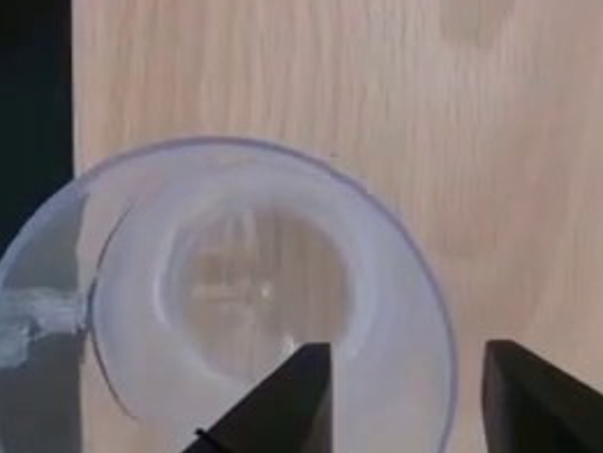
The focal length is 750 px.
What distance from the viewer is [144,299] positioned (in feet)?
0.656

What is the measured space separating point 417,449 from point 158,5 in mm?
135

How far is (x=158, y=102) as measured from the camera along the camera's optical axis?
0.194 metres

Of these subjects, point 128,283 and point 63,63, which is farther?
point 63,63

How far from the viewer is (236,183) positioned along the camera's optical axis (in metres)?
0.195

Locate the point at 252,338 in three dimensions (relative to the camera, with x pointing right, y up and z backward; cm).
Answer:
(-1.3, -3.0, -19.9)

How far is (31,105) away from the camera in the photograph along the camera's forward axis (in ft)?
0.774

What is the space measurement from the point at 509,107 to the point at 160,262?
0.326 feet

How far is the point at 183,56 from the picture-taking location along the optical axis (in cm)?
19.3

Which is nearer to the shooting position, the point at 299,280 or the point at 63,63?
the point at 299,280

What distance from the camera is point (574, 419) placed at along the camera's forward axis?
7.6cm

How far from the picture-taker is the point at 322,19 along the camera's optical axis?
0.625 ft

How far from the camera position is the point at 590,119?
19.0 cm

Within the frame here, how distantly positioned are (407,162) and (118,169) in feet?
0.246

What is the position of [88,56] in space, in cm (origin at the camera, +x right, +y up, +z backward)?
(-5.4, 4.3, -19.4)

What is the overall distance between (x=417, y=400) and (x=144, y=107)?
0.105 metres
